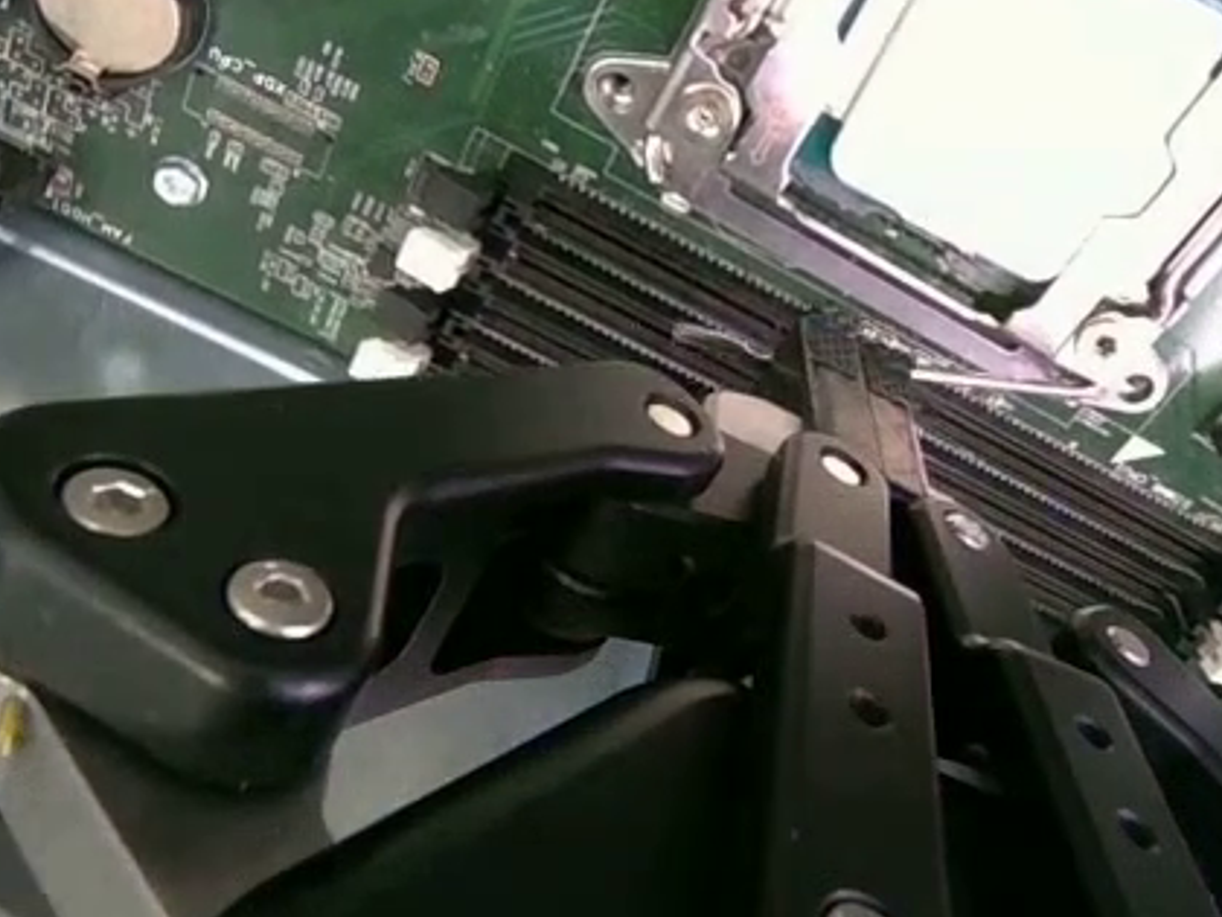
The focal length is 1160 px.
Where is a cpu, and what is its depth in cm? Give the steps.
Pixel: (1037, 68)
Opposite edges: (900, 18), (1164, 171)
Size in the image = √((1164 - 900)² + (171 - 18)²) = 305 px
True size ≈ 4.3 cm
Distance from the camera = focal length × true size / size in the image = 1160 × 4.3 / 305 = 16.4 cm
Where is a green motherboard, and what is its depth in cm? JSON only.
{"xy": [341, 39], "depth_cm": 16.3}
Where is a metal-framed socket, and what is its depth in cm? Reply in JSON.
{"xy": [720, 53], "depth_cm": 15.6}
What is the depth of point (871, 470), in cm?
12.2
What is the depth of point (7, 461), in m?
0.07
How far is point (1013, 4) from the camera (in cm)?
14.8
